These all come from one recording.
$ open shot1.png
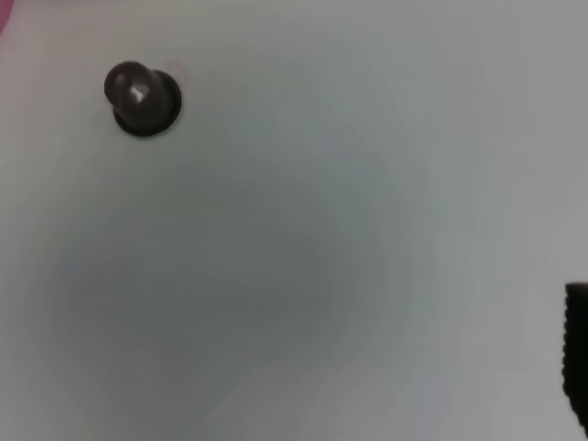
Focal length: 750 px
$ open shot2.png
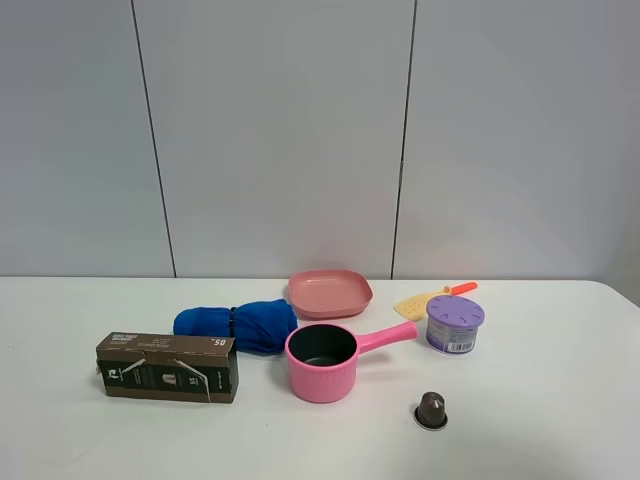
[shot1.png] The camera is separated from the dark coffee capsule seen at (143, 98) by 37 cm.
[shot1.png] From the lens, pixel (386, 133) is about 37 cm away.
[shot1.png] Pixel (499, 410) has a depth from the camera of 32 cm.
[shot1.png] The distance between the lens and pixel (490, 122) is 36 cm.
